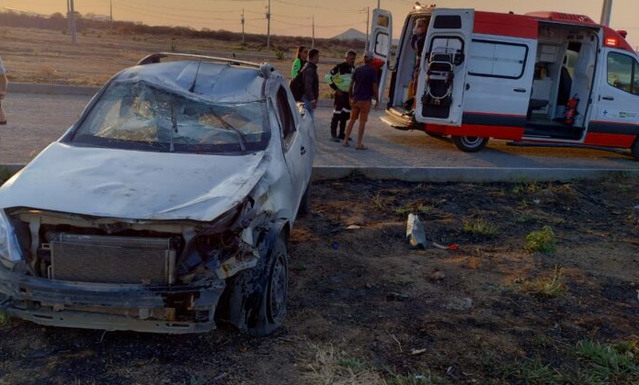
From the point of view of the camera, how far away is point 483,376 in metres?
3.44

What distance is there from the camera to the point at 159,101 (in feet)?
15.4

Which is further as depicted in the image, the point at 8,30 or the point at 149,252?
the point at 8,30

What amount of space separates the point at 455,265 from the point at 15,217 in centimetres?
363

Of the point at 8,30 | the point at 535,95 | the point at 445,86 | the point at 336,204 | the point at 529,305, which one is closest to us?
the point at 529,305

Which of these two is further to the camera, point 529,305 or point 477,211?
point 477,211

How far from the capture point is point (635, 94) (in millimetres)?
11245

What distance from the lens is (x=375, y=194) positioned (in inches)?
298

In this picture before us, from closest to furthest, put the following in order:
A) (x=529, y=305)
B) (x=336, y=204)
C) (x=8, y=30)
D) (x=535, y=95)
1. (x=529, y=305)
2. (x=336, y=204)
3. (x=535, y=95)
4. (x=8, y=30)

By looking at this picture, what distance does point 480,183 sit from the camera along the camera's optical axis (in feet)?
28.0

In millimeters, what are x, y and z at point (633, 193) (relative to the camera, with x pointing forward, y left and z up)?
(8296, -4491, -12)

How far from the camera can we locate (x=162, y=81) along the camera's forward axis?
15.7 feet

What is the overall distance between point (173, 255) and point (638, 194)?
24.1ft

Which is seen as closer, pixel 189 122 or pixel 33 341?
pixel 33 341

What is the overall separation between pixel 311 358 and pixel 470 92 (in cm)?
805

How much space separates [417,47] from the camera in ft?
36.7

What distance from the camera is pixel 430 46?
1043 centimetres

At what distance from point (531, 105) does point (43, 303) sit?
1113 centimetres

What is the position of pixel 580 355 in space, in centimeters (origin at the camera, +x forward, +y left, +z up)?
(372, -167, -104)

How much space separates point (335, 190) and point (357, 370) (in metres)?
4.35

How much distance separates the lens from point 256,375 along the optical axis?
3299 mm

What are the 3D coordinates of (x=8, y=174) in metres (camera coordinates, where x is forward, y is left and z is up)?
(6.69, 3.70, 0.22)

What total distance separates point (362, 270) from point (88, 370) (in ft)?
8.01
